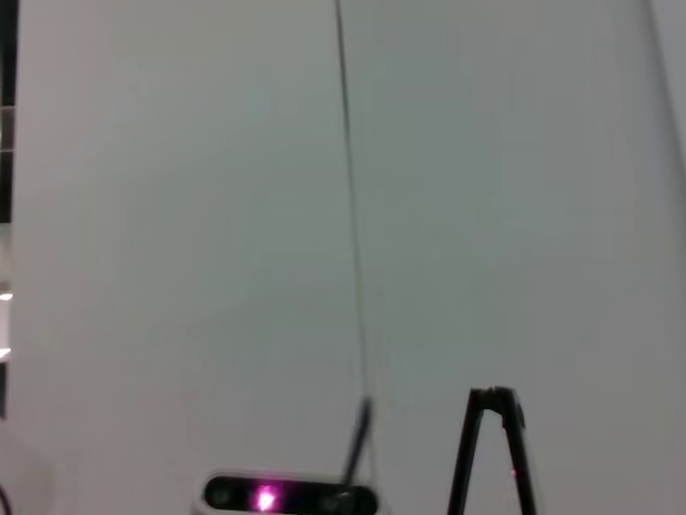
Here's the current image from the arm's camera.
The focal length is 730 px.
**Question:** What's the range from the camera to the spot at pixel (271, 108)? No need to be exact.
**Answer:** around 87cm

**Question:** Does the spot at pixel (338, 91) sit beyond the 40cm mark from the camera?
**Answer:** yep

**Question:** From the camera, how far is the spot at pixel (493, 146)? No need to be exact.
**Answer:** around 85cm

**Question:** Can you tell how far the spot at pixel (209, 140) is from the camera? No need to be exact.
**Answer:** around 87cm

